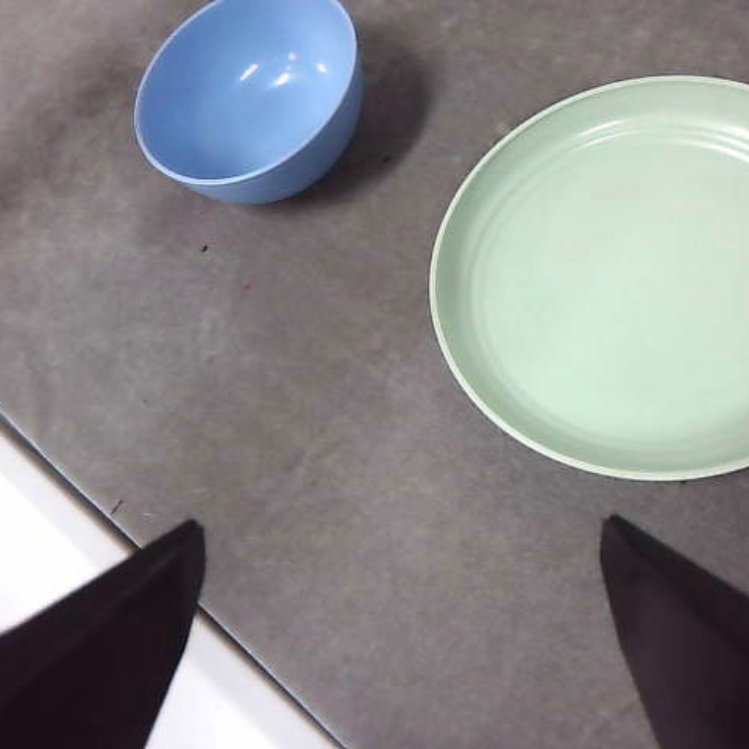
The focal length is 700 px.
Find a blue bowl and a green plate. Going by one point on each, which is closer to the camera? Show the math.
Blue bowl: at (250, 97), depth ~ 44.7 cm
Green plate: at (662, 261), depth ~ 33.6 cm
Comparison: 33.6 < 44.7
Closer to the camera: green plate
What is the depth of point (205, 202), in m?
0.441
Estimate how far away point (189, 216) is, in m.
0.440
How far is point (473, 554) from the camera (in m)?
0.320
